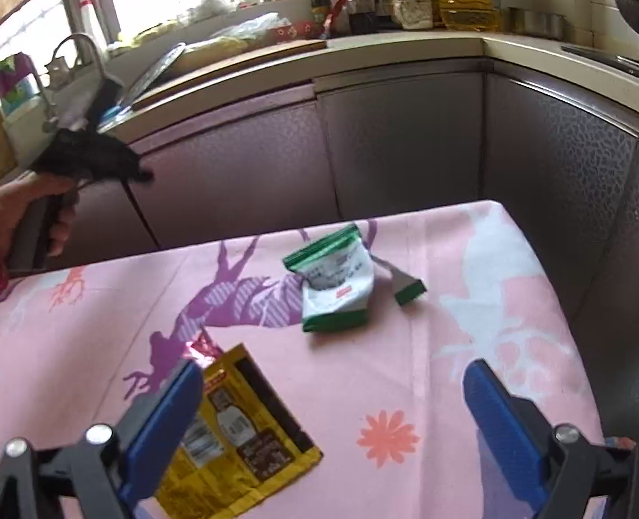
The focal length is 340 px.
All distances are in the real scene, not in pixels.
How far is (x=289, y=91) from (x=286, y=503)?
0.59m

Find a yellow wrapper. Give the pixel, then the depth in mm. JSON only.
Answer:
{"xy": [239, 455], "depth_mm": 158}

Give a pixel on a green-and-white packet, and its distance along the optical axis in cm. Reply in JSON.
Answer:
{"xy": [338, 280], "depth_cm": 25.5}

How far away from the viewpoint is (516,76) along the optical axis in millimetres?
512

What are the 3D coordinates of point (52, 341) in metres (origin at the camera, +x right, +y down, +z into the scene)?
(-0.310, 0.089, 0.292)

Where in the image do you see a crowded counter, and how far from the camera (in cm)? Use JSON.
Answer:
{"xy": [381, 40], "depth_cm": 56.9}

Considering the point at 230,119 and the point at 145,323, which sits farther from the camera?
the point at 230,119

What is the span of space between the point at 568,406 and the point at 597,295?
500mm

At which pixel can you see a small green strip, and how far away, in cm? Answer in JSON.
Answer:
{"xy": [406, 289], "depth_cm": 22.6}

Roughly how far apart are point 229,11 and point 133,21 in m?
0.37

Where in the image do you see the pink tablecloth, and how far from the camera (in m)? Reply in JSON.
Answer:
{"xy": [436, 378], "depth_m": 0.184}

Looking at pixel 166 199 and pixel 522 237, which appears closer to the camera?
pixel 522 237

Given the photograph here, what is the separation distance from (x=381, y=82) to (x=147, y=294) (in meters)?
0.54

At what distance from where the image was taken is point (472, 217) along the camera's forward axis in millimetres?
271

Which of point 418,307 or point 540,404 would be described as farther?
point 418,307

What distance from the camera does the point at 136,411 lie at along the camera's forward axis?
0.08 m

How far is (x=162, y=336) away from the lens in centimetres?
26.1

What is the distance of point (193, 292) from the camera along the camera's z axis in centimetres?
29.6

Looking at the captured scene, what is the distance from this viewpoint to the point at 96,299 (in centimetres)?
33.0

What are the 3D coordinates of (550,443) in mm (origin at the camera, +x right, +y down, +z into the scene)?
(57, 45, 60)

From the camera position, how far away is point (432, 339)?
205mm

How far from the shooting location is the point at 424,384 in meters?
0.18
